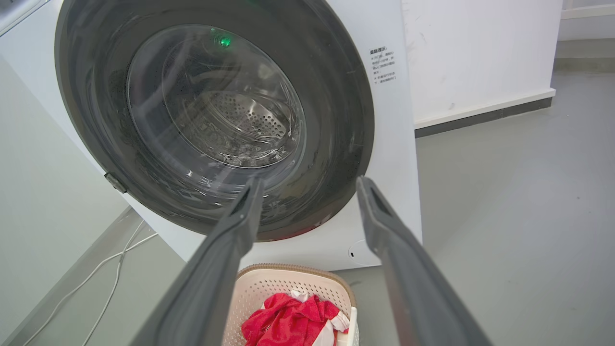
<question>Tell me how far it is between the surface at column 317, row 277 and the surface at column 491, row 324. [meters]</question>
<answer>0.36 meters</answer>
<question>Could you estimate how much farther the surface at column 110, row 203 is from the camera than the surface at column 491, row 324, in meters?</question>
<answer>0.82 meters</answer>
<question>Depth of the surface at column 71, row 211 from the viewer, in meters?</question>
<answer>1.10 meters</answer>
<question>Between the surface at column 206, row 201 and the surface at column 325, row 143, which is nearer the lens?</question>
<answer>the surface at column 325, row 143</answer>
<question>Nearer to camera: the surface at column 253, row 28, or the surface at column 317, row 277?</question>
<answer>the surface at column 253, row 28</answer>
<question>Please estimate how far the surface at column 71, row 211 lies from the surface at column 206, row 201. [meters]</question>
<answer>1.11 meters</answer>
